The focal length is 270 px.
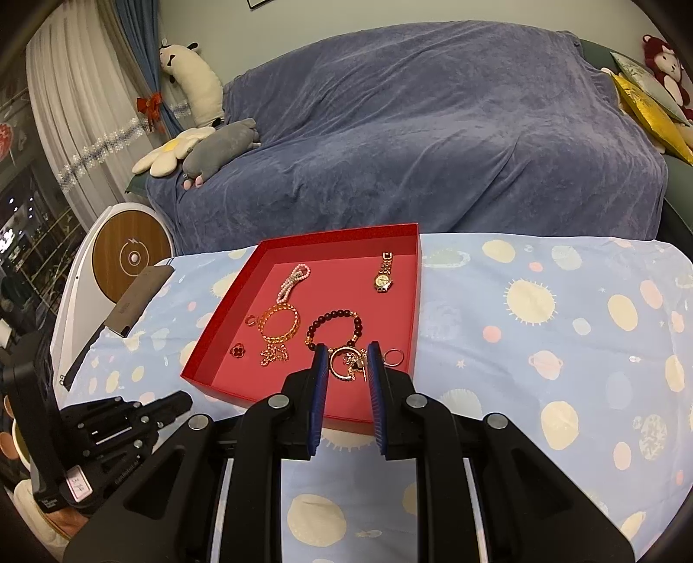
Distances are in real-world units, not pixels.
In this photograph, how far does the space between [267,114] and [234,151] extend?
1.100ft

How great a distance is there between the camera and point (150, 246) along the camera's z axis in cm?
100.8

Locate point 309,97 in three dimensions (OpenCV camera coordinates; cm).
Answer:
(-17.6, -87.1, 104.1)

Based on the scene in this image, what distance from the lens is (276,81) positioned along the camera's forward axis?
113.3 centimetres

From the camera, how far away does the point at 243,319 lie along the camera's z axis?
1.156ft

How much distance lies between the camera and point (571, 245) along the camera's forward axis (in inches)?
10.99

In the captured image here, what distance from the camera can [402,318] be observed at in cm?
28.5

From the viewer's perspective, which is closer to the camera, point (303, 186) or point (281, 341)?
point (281, 341)

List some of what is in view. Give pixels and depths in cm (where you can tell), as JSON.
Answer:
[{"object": "gold watch", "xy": [383, 277], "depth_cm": 32.5}, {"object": "gold bangle", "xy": [279, 323]}, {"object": "charm", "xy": [344, 361], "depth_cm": 26.6}, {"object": "red tray", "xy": [225, 312], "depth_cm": 32.4}, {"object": "pearl bracelet", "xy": [292, 282]}, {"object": "dark bead bracelet", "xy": [333, 328]}]

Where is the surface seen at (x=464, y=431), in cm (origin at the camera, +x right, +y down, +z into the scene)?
(3.6, 4.6, 6.7)

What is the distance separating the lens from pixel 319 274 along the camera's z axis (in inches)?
14.84

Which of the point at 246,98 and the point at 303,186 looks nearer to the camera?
the point at 303,186

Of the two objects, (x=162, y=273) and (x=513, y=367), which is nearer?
(x=513, y=367)

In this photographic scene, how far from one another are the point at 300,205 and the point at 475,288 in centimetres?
71.9

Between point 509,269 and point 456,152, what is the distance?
50.2cm

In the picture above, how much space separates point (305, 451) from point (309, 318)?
26.2 centimetres

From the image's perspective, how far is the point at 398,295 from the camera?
31.0 centimetres

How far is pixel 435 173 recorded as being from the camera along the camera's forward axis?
26.80 inches
